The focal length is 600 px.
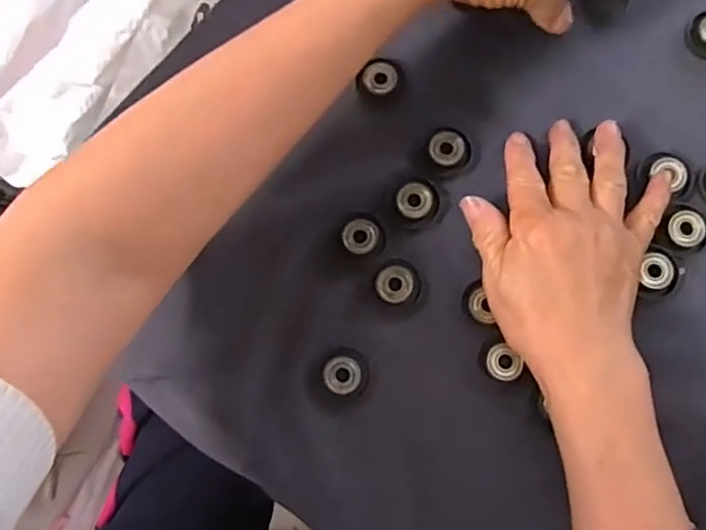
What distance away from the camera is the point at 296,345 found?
0.349m

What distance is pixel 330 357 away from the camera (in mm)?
349

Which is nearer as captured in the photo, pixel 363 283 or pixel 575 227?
pixel 575 227

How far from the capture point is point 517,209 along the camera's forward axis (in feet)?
1.098

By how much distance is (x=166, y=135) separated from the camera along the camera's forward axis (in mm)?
257

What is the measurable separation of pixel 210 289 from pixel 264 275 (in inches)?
1.29

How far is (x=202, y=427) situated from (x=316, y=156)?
17.7cm

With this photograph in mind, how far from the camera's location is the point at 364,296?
35.5cm

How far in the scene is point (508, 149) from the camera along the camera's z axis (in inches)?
14.56

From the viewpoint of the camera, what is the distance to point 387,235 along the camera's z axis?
360 millimetres

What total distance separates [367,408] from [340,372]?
0.028m

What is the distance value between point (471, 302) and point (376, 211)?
78mm

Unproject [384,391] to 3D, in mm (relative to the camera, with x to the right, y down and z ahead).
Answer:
(19, 74, 351)

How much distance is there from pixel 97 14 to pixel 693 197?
14.25 inches

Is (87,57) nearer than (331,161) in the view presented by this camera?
Yes

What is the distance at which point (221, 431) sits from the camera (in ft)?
1.148

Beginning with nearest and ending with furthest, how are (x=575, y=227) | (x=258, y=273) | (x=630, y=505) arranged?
1. (x=630, y=505)
2. (x=575, y=227)
3. (x=258, y=273)

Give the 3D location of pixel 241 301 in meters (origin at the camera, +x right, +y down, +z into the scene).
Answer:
(-0.066, 0.021, 0.350)

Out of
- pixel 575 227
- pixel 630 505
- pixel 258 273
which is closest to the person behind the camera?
pixel 630 505

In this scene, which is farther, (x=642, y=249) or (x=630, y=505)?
(x=642, y=249)

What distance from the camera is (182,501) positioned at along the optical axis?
1.296 feet

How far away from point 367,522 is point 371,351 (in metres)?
0.098

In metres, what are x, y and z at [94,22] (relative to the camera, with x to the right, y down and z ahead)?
(-0.136, -0.127, 0.313)
